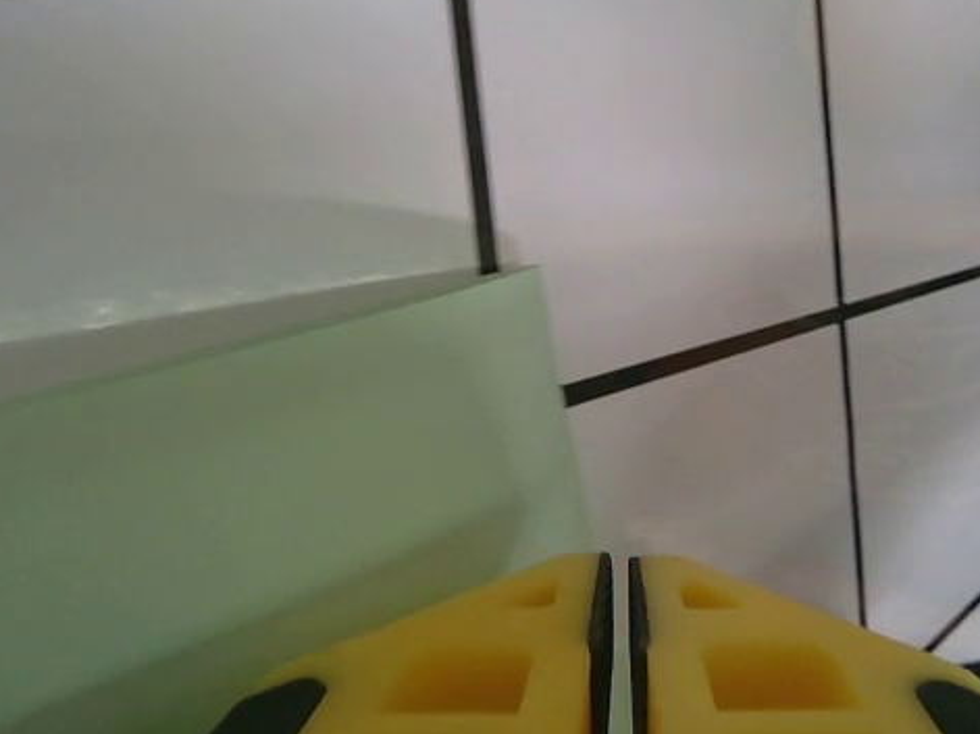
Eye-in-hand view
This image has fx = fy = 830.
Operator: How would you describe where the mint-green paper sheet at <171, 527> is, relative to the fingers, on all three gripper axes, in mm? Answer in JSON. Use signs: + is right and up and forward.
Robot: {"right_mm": -50, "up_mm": 8, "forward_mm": 1}
